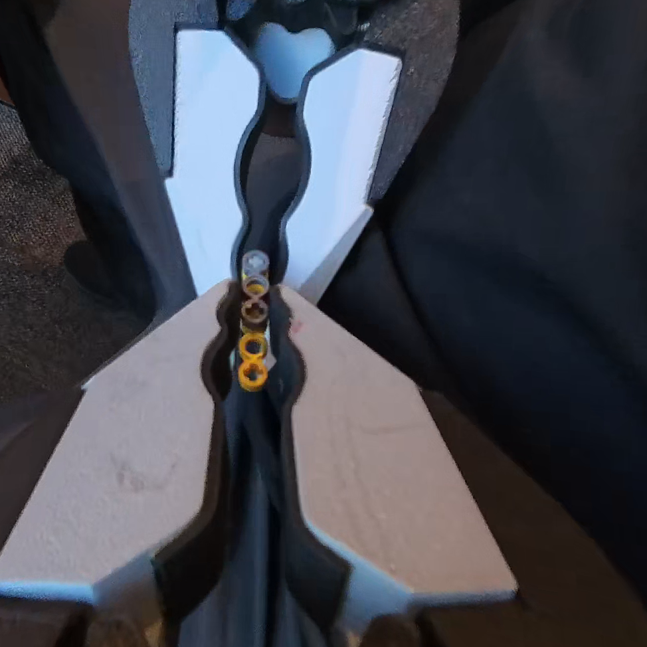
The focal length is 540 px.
The estimated depth of the spot at pixel column 560, row 408 from the camera is 14.6 centimetres.
In camera coordinates, the spot at pixel column 149, row 421 has a depth of 8.5 centimetres.
Of the spot at pixel column 226, row 636 and the spot at pixel column 22, row 353, the one farther from the camera is the spot at pixel column 22, row 353.
Out of the spot at pixel column 539, row 24 and the spot at pixel column 31, row 338, the one further from the camera is the spot at pixel column 31, row 338.
The distance of the spot at pixel column 560, row 408 from the spot at pixel column 31, row 338 is about 84.9 centimetres.
The distance between the lens and the spot at pixel column 13, row 305 is 82.4 centimetres.
Measured point to point, the spot at pixel column 13, row 305 and the spot at pixel column 226, row 636 are 84.1 centimetres apart.
